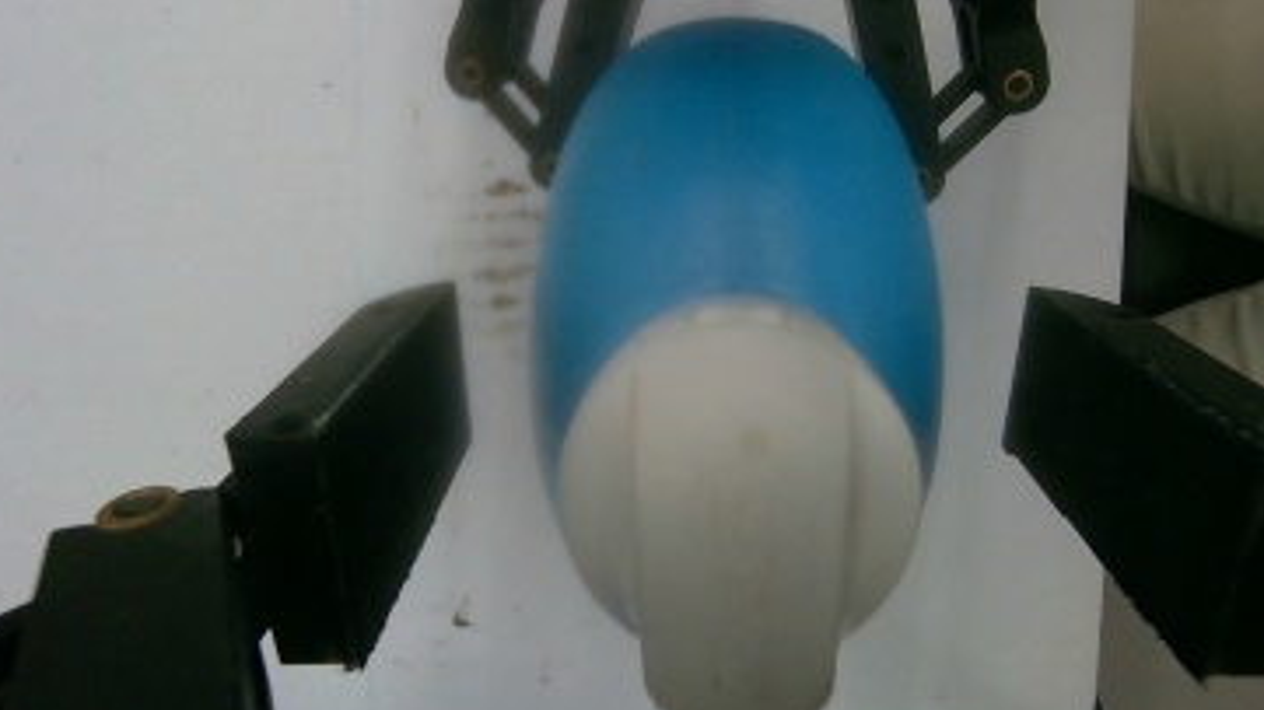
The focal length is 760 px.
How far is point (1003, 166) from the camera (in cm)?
28.7
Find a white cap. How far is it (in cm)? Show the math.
Position in the image: (740, 491)
Edges: (646, 328), (836, 659)
Size in pixels = sqrt((836 - 646)^2 + (659 - 328)^2) = 382 px
Real size ≈ 2.9 cm
Depth = focal length * real size / size in pixels = 760 * 2.9 / 382 = 5.8 cm
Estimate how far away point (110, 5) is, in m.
0.313
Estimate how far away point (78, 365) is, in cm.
32.3
